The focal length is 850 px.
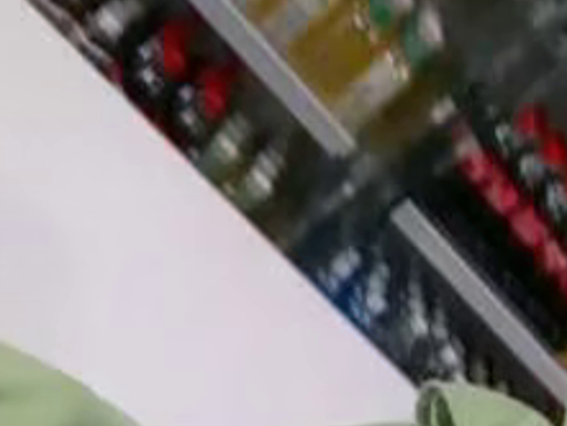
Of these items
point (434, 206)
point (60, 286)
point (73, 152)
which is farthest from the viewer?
point (434, 206)

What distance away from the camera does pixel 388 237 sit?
1629 millimetres

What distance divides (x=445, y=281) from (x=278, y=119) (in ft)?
1.510

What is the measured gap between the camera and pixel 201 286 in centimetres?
48.7

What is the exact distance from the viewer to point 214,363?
0.446m

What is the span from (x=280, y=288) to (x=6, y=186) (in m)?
0.192

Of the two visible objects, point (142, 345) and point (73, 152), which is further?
point (73, 152)

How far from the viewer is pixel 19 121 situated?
45.8 cm

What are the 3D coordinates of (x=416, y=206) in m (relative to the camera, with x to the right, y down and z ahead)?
(0.210, -0.011, 1.327)

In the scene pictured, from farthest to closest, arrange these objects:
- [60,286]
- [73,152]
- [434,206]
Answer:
[434,206]
[73,152]
[60,286]

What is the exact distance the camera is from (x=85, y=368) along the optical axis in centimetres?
37.2

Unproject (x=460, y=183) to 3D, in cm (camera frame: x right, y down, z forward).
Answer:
(28.1, -4.9, 133.4)

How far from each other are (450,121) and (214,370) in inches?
31.97

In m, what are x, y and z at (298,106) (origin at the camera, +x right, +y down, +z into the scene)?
(0.029, -0.151, 1.277)

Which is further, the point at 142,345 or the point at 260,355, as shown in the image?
the point at 260,355

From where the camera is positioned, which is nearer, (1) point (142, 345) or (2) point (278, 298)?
(1) point (142, 345)

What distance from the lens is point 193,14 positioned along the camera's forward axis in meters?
1.425

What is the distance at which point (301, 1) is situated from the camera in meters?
1.249

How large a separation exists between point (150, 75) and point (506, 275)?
631mm

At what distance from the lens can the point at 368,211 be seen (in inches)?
48.54

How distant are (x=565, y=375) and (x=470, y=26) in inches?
23.93

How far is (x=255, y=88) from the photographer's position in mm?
1454

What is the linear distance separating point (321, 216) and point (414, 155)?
0.161m
